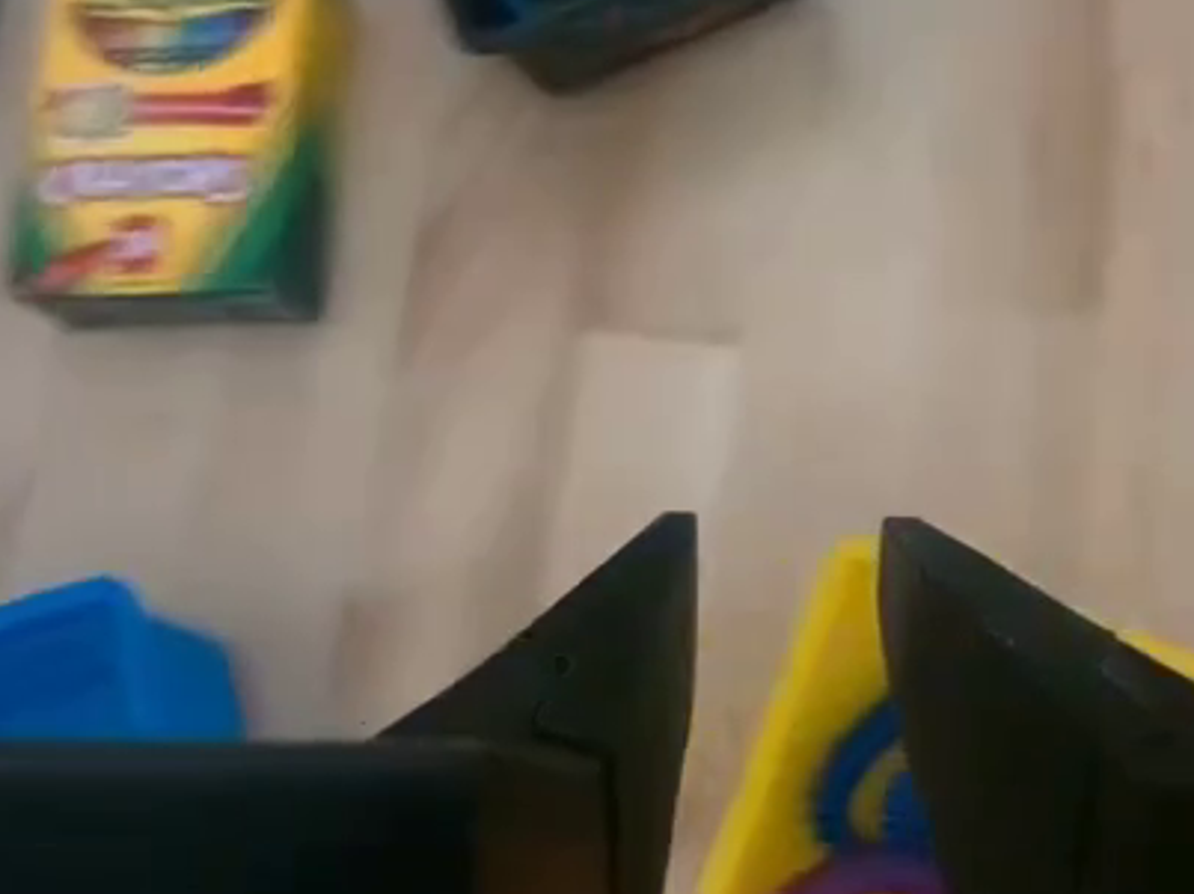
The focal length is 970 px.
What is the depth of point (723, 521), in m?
0.245
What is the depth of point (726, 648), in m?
0.238
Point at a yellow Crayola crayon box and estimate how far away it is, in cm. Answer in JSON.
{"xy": [170, 206], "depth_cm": 24.3}
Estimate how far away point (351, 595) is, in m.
0.247
